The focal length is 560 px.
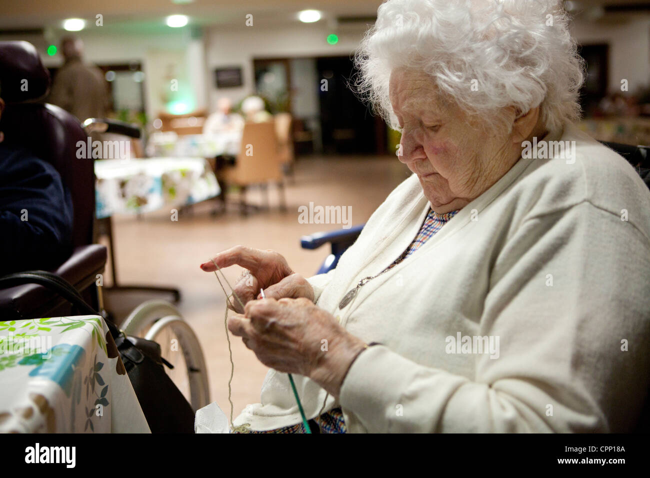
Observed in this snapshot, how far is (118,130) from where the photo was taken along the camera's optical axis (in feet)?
6.97

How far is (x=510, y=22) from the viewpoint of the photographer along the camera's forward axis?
91 cm

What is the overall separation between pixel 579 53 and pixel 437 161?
342 mm

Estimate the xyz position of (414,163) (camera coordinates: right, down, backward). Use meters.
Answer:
(0.16, -0.14, -1.03)

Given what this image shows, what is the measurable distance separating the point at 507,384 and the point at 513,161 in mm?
391

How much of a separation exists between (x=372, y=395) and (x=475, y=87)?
0.50 meters

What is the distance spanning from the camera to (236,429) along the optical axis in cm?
109

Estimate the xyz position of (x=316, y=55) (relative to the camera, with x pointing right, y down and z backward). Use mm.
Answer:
(-202, -4236, -12867)

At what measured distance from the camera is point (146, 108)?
485 inches

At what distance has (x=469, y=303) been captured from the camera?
85 centimetres

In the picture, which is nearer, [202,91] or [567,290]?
[567,290]

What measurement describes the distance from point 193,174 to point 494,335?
288 centimetres

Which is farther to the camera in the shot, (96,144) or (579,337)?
(96,144)

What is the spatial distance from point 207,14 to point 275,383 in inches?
374

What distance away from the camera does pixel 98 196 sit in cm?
319

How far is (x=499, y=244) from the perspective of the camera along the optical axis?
0.86 meters

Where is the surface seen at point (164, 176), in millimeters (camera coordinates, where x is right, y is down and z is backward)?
(-950, -369, -3309)

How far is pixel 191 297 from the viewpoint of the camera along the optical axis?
3693 mm

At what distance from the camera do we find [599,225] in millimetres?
784

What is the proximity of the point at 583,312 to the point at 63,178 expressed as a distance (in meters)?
1.51

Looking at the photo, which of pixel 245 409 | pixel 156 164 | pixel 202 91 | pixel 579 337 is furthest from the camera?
pixel 202 91

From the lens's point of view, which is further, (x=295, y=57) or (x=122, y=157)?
(x=295, y=57)

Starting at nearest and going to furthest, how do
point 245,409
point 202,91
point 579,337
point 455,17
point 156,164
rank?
point 579,337 → point 455,17 → point 245,409 → point 156,164 → point 202,91
